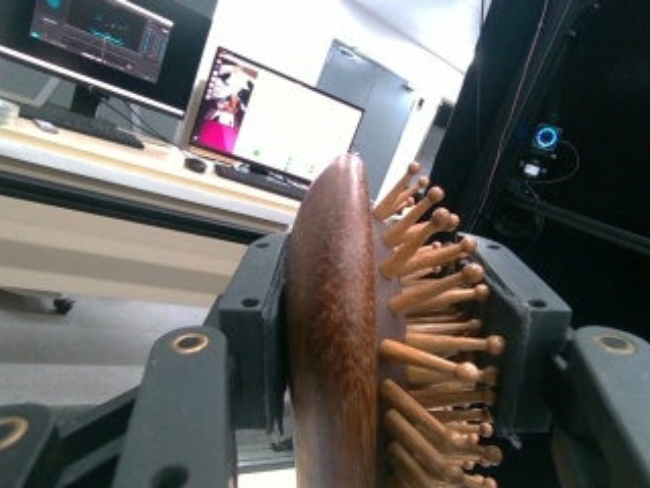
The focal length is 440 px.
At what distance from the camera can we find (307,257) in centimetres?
8.6

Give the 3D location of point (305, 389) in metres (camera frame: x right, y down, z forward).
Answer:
(-0.003, 0.026, 0.079)

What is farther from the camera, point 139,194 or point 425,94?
point 425,94

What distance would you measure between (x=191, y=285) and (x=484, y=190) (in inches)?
38.18

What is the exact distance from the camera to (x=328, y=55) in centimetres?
398.3

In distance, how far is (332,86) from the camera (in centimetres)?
411.1

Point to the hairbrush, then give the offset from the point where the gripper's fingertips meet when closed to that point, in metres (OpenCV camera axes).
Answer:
(346, 336), offset (-0.007, 0.008, -0.038)

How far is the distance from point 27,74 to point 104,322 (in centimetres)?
101.4

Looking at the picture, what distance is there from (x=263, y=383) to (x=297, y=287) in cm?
1.9

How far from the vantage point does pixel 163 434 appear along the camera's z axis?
0.055 meters

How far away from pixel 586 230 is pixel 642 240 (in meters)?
0.142

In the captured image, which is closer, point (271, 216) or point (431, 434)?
point (431, 434)

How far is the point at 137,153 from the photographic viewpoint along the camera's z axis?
1326 mm

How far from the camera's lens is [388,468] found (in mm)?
86

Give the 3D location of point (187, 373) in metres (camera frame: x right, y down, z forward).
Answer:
(-0.020, 0.019, 0.066)

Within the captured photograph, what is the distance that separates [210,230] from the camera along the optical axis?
1036 millimetres

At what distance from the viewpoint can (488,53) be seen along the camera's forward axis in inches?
48.21

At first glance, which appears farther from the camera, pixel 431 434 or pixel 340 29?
pixel 340 29
